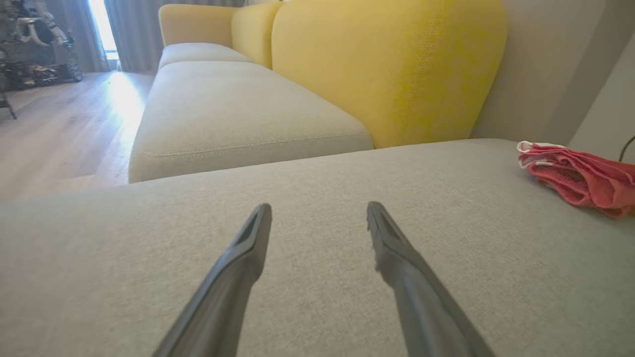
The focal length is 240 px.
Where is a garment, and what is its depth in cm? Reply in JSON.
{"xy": [580, 178], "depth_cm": 30.1}
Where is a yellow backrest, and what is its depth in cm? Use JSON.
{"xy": [387, 69], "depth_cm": 60.9}
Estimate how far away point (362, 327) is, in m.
0.160
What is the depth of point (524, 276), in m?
0.203
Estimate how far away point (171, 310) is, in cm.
16.0
